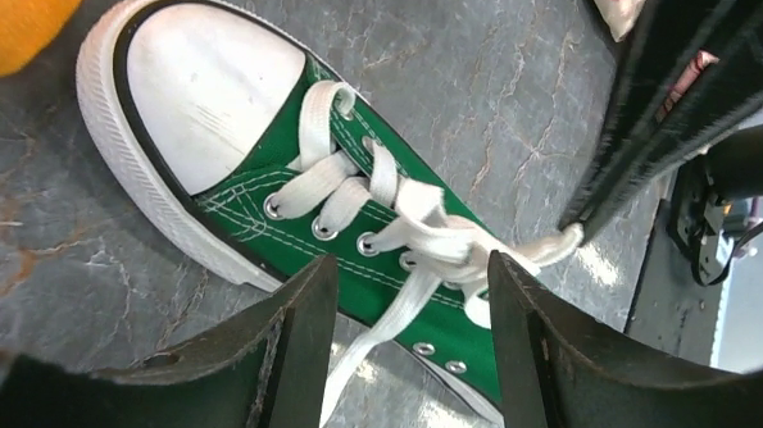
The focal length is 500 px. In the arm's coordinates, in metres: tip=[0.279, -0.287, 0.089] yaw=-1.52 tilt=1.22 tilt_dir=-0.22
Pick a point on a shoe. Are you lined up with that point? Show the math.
Shoe: at (237, 140)
Spot straight below the gripper: (352, 276)
Error right in the image ~ -0.045 m
Error up in the image ~ 0.040 m
Image right, in the arm's axes = (cos(yaw), sin(yaw)) = (cos(-1.52), sin(-1.52)) = (0.051, -0.999)
Image up, in the arm's axes = (-sin(yaw), cos(yaw)) = (0.999, 0.051)
Move = error right * image right + error up * image up = -0.045 * (0.051, -0.999) + 0.040 * (0.999, 0.051) = (0.038, 0.047) m
Goal = tip + move = (0.279, -0.287) + (0.038, 0.047) = (0.317, -0.240) m
Distance to move = sqrt(0.038**2 + 0.047**2) = 0.060 m
Lined up (within 0.02 m)? 0.060 >= 0.02, so no
